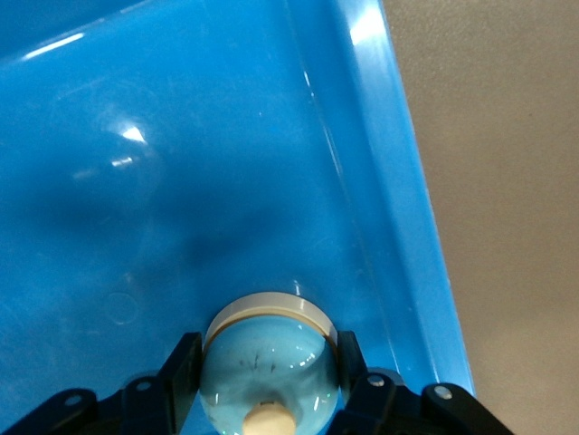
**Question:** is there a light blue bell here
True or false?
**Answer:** true

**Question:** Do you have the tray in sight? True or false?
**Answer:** true

